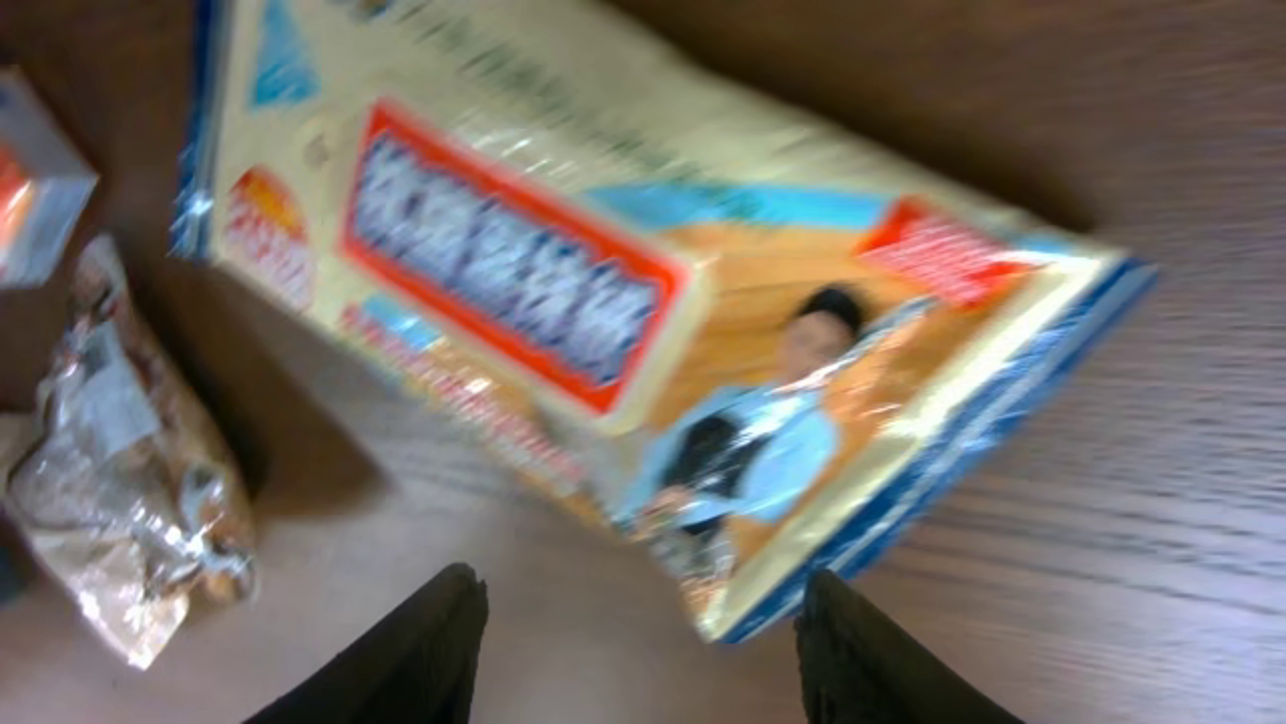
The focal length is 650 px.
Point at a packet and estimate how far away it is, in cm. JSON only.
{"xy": [734, 322], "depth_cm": 14.4}
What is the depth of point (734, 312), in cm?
14.3
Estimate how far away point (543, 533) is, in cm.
23.6
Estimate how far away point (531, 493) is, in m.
0.232
